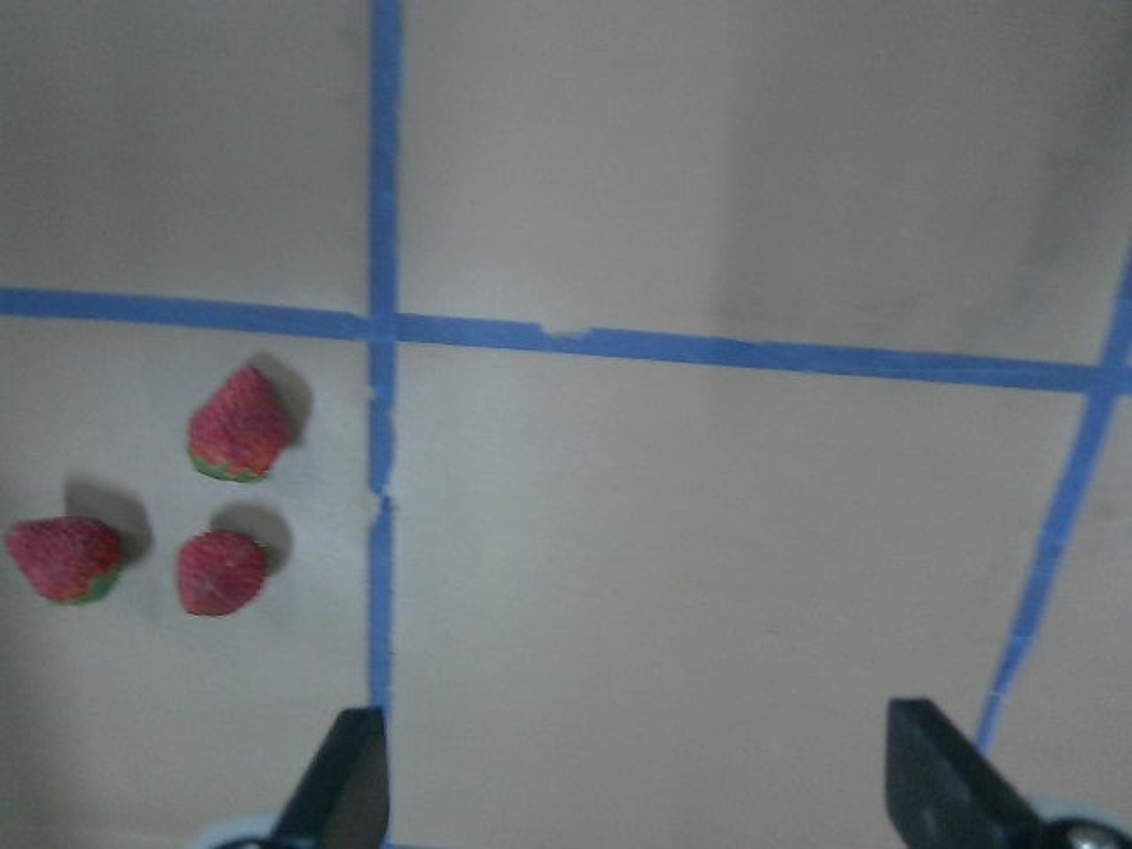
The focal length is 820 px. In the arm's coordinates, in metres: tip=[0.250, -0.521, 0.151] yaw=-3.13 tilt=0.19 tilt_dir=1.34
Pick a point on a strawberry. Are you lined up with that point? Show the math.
Strawberry: pixel (68, 556)
Where the gripper would land: (622, 463)
Gap right in the picture: about -0.208 m
Gap up in the picture: about -0.028 m
Picture right, in the arm's axes = (cos(yaw), sin(yaw)) = (cos(-3.13), sin(-3.13)) = (-1.000, -0.012)
Picture up, in the arm's axes = (-sin(yaw), cos(yaw)) = (0.012, -1.000)
Move = gap right * picture right + gap up * picture up = -0.208 * (-1.000, -0.012) + (-0.028) * (0.012, -1.000) = (0.208, 0.030) m
Target = tip + move = (0.250, -0.521) + (0.208, 0.030) = (0.458, -0.491) m
Distance to move = sqrt(0.208^2 + 0.030^2) = 0.210 m
Lined up (within 0.02 m)? 0.210 >= 0.02, so no
